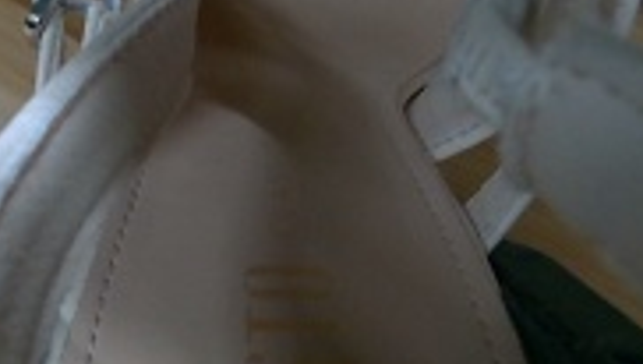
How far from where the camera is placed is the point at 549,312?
8.3 cm

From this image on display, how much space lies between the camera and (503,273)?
90 mm

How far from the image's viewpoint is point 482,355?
8.0cm

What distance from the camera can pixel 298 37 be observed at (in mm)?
144

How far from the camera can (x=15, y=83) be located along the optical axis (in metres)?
0.199

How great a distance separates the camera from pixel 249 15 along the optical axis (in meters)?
0.146

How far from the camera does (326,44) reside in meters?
0.143

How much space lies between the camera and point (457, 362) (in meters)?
0.079

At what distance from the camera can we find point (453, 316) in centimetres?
8.3
